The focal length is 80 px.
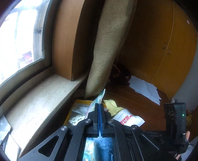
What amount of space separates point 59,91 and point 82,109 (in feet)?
0.362

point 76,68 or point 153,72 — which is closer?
point 76,68

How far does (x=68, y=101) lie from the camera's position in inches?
11.16

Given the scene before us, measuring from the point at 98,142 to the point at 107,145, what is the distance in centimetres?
2.0

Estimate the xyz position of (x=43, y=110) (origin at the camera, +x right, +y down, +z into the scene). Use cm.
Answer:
(-12.7, 6.0, 13.8)

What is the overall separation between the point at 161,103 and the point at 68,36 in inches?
28.06

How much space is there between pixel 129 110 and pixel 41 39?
457mm

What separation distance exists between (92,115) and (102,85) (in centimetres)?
22.8

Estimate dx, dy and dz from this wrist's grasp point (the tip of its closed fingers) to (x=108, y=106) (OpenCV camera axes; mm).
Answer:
(36, 37, 121)

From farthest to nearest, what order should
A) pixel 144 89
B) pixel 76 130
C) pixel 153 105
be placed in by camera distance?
pixel 144 89 > pixel 153 105 > pixel 76 130

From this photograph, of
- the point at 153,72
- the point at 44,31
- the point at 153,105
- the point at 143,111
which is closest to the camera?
the point at 44,31

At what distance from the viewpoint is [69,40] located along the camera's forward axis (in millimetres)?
173

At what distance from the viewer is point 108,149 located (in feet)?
0.379

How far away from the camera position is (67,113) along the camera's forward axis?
246mm

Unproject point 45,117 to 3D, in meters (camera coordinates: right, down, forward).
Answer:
(-0.116, 0.071, 0.129)

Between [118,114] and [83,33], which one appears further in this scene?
[118,114]

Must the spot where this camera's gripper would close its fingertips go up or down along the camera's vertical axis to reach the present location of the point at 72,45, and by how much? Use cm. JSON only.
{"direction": "up", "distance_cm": 14.4}

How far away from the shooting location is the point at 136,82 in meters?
0.571

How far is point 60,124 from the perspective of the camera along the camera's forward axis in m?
0.206

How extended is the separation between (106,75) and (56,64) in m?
0.191

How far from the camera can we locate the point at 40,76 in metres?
0.200

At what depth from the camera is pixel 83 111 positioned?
0.256m

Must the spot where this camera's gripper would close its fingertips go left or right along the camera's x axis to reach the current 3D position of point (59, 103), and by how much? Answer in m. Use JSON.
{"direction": "left", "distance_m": 0.096}

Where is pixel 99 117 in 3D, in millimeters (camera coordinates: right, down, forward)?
(2, 40, 90)

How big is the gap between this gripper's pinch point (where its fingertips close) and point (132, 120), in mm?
112

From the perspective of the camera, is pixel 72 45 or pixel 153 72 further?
pixel 153 72

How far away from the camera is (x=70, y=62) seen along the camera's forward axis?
210mm
